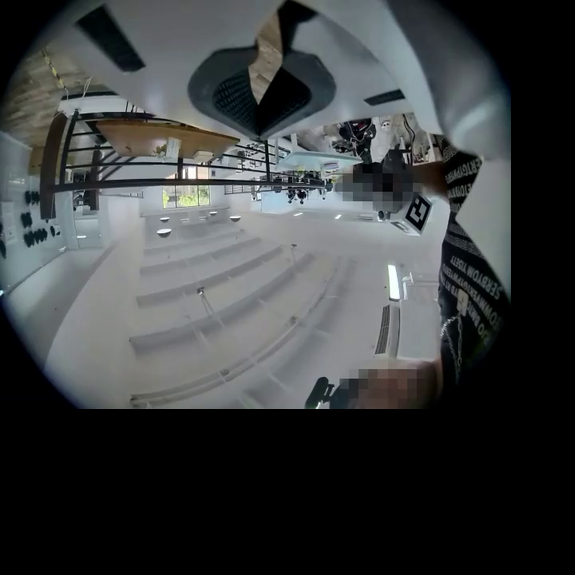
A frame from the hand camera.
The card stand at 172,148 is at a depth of 0.72 m.
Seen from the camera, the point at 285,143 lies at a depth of 2.32 m.
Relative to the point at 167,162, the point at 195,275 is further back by 2.38 m.
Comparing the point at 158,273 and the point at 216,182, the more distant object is the point at 158,273.
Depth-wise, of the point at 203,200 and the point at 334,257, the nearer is the point at 334,257.
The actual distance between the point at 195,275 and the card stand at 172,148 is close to 4.27 m.
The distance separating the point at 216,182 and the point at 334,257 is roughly 4.58 m.
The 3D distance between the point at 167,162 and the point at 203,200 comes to 5.26 m.
